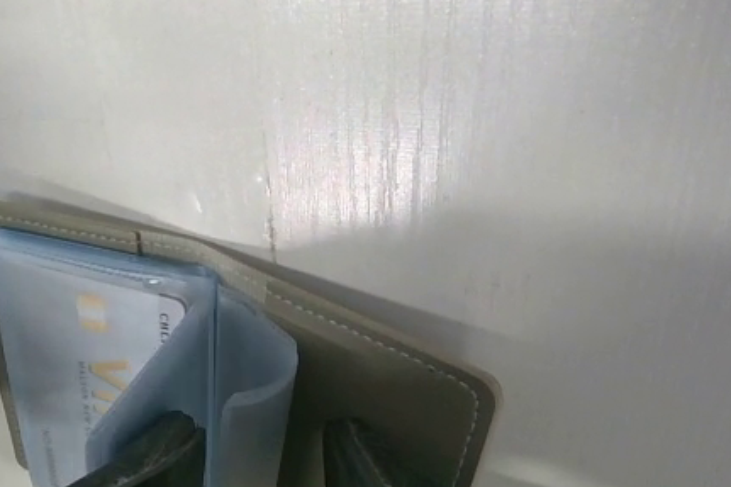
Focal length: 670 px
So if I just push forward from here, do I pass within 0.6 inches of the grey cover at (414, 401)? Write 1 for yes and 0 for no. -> 0
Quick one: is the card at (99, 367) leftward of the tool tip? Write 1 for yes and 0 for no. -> 1
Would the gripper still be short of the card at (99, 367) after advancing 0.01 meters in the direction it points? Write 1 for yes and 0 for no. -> 1
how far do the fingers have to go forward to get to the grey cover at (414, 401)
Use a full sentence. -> Counting only the direction the gripper points, the grey cover at (414, 401) is ahead of the jaw tips by 0.2 inches.
